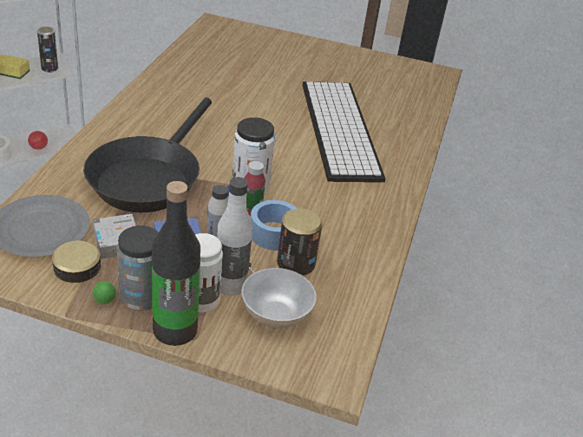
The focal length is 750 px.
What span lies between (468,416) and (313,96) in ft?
3.280

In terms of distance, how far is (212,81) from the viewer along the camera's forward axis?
6.410ft

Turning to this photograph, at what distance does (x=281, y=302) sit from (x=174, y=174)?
432 mm

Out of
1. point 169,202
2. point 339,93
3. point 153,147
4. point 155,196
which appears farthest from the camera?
point 339,93

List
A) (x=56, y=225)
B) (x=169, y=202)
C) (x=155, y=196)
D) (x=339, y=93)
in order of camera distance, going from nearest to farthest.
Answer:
(x=169, y=202) → (x=56, y=225) → (x=155, y=196) → (x=339, y=93)

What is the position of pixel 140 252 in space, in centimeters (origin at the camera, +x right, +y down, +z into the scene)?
(-24.5, 5.6, 120.5)

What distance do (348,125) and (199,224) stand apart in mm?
521

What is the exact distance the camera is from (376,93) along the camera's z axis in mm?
1995

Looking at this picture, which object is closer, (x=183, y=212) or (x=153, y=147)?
(x=183, y=212)

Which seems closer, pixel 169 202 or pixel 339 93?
pixel 169 202

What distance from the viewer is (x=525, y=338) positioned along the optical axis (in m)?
2.398

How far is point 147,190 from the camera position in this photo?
5.097 feet

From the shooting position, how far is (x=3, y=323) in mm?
2203

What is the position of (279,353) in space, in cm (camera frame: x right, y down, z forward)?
(-2.0, 22.6, 125.1)

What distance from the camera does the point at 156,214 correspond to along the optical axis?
1.501m

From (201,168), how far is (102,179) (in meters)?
0.217

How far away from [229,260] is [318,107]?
70.2 cm

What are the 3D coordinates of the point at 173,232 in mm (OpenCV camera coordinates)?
(-177, 21, 1109)

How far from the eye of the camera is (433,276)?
258.4 cm

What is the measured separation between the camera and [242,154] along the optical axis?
151.4cm

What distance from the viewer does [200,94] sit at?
189.5 cm

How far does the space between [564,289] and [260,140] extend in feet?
5.067
